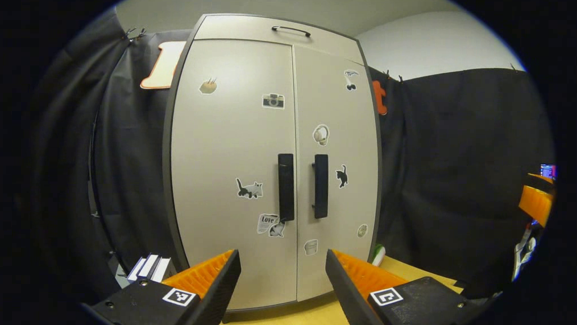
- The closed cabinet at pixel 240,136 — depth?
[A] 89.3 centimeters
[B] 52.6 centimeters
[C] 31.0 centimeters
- C
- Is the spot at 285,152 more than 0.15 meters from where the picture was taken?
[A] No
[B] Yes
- B
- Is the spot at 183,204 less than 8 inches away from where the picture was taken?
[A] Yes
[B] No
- B
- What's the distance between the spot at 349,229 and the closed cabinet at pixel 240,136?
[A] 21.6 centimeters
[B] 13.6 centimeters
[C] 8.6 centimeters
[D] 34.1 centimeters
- D
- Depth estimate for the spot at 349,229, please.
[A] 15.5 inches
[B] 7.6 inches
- A
